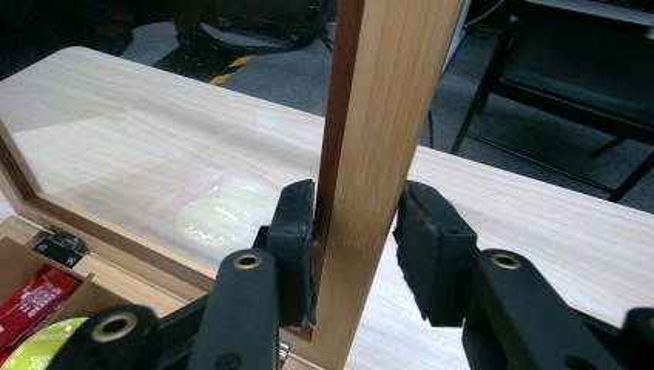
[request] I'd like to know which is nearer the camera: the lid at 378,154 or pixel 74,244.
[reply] The nearer one is the lid at 378,154.
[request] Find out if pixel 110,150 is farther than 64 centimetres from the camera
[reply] No.
